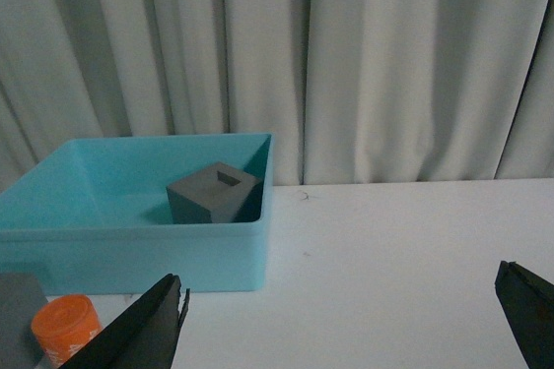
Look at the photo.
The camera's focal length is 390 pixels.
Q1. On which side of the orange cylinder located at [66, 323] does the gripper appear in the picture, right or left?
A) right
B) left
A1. A)

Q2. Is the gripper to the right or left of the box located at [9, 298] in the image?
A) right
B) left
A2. A)

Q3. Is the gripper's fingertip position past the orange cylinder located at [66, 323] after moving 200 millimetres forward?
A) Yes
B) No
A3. A)

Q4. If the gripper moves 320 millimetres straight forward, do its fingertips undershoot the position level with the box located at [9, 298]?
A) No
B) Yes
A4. A)

